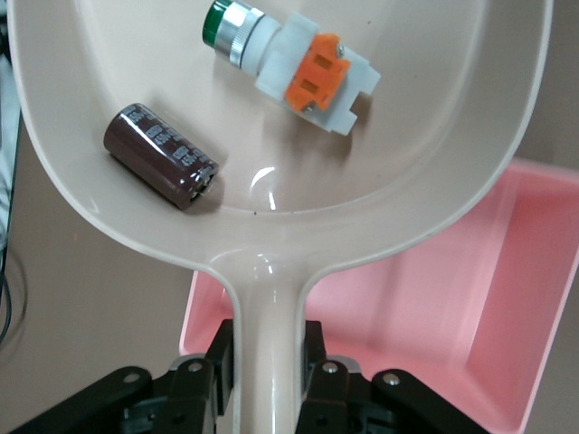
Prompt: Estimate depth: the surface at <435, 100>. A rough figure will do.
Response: It's about 0.17 meters away.

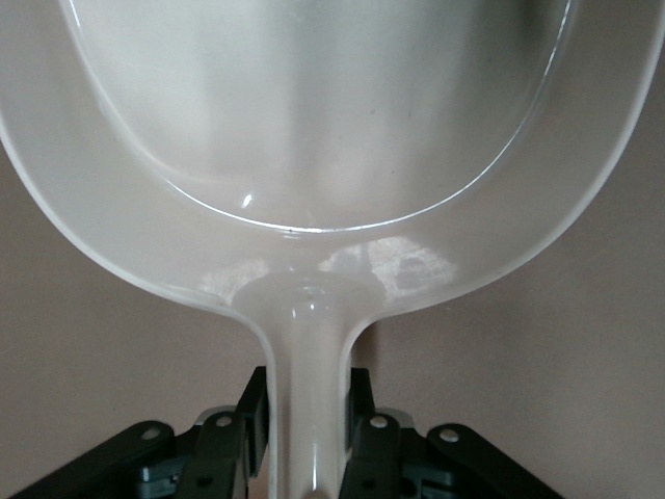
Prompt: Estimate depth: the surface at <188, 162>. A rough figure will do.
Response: It's about 0.18 meters away.

